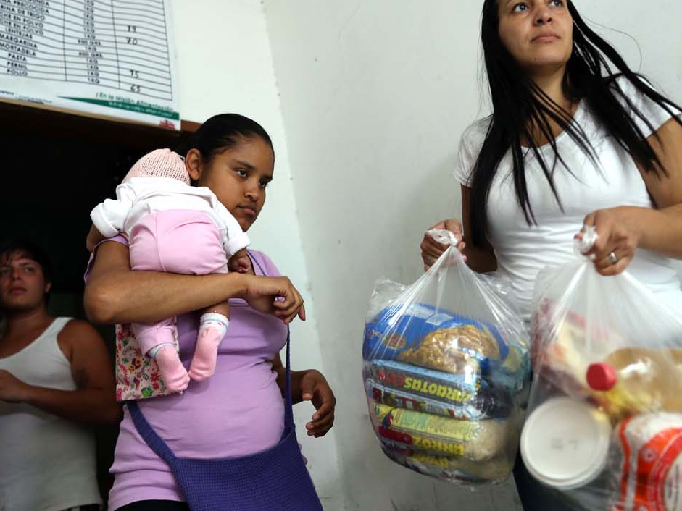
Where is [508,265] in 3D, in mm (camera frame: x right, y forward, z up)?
(287, 1179, -18)

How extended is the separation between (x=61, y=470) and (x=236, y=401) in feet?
3.10

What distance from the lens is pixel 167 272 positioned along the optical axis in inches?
41.9

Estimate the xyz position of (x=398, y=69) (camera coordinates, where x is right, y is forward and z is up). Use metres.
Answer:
(0.16, 1.96, 0.53)

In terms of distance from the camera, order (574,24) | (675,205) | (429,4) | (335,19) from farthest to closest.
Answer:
(335,19)
(429,4)
(574,24)
(675,205)

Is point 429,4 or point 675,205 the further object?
point 429,4

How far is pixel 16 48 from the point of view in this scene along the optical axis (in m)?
2.00

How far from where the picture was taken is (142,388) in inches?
43.2

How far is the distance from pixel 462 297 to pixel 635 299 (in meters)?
0.28

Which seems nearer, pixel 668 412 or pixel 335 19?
pixel 668 412

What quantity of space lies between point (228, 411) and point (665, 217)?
0.71 m

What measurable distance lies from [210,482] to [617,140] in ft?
2.66

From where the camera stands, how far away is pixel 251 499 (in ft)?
3.48

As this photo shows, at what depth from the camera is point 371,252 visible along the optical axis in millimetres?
2045

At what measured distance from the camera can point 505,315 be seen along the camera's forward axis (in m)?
1.04

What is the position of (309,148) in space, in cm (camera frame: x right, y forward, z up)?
(-10, 234, 36)

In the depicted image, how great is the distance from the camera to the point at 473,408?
2.95 ft

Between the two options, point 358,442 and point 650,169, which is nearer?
point 650,169

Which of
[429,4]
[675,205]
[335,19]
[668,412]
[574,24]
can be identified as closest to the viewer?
[668,412]

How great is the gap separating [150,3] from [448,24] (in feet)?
3.50

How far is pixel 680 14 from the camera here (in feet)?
4.30

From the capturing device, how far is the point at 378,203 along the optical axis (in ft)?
6.64

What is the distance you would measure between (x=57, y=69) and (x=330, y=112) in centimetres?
82
